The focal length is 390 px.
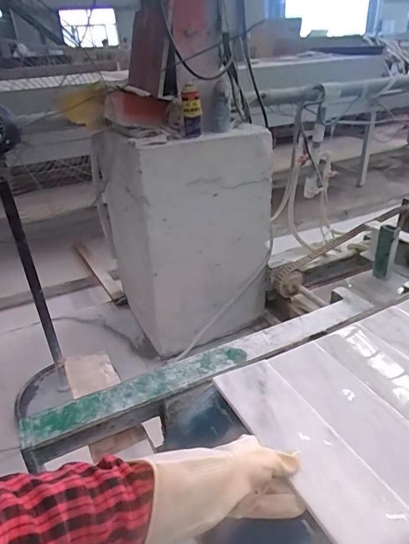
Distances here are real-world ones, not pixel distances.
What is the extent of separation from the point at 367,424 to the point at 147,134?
3.874ft

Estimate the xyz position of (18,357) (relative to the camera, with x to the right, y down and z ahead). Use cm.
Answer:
(-82.9, 38.4, 175.6)

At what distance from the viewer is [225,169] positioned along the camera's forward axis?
143.4cm

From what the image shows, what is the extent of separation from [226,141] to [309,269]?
960 millimetres

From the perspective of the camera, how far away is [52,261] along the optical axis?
248.1 centimetres

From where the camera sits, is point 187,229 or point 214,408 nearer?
point 214,408

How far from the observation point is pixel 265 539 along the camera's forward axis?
460mm

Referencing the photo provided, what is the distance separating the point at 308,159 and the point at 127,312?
1347 mm

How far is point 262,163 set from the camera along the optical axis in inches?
58.60

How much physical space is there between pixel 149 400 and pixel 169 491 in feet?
1.03

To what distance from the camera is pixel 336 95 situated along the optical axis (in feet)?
6.51

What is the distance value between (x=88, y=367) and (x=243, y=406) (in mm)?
398

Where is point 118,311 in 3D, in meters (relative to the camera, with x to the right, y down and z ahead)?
(-0.438, 0.203, 2.007)

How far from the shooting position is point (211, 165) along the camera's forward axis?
1.39m

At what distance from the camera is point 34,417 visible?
628mm

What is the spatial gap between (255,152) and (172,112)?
32.8 cm

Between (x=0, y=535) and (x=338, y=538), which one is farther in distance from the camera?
(x=338, y=538)

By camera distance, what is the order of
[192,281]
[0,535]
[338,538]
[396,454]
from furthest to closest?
[192,281]
[396,454]
[338,538]
[0,535]

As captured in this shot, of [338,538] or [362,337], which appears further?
[362,337]

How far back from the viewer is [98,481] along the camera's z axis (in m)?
0.32

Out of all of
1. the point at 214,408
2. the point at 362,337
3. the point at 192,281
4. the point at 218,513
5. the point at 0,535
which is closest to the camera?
the point at 0,535

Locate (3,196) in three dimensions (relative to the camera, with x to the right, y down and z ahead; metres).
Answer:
(-0.634, -0.238, 1.243)

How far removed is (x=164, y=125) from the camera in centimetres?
140.0
